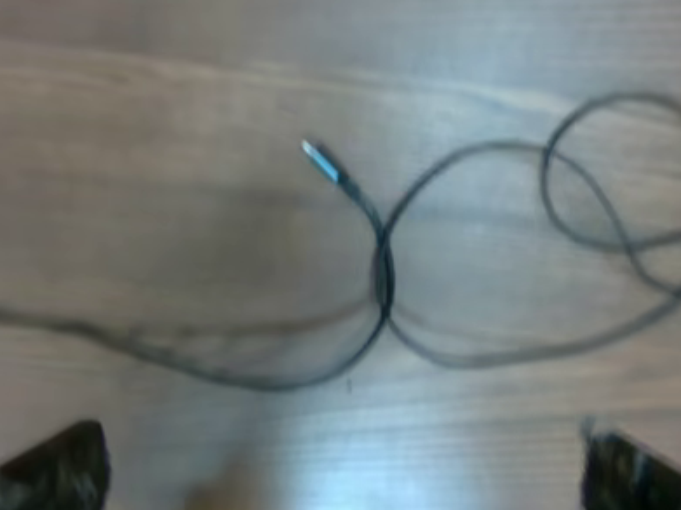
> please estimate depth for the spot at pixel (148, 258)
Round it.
35 cm
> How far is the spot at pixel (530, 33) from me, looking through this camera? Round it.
32 cm
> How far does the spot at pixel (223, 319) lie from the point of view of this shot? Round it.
35 cm
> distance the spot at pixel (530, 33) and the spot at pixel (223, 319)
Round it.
25 cm
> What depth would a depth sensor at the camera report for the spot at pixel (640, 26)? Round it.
32 cm
